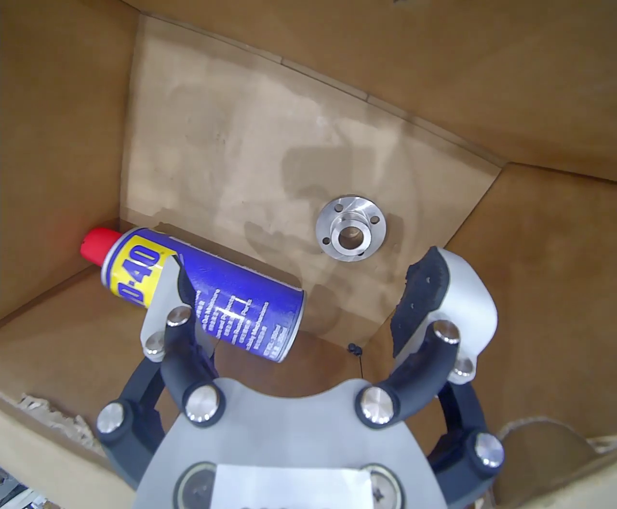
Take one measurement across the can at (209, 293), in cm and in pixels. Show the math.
Physical size ≈ 15.8 cm
Endpoints: (107, 252), (298, 329)
Size in the image = √((298 − 107)² + (329 − 252)²) = 206 px
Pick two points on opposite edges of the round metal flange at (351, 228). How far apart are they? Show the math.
Physical size ≈ 5.7 cm
Endpoints: (315, 228), (386, 228)
Size in the image = 386 − 315 = 71 px
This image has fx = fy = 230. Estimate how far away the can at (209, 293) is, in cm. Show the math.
Depth = focal length × physical size / size in the image = 230 × 15.8 / 206 = 17.6 cm
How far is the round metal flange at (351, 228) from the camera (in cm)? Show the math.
Depth = focal length × physical size / size in the image = 230 × 5.7 / 71 = 18.5 cm
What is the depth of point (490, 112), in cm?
9.4
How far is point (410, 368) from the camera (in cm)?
6.6
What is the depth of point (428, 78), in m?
0.092
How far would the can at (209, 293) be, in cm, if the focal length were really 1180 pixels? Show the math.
Depth = focal length × physical size / size in the image = 1180 × 15.8 / 206 = 90.5 cm
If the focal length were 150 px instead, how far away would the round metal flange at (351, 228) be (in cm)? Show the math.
Depth = focal length × physical size / size in the image = 150 × 5.7 / 71 = 12.0 cm
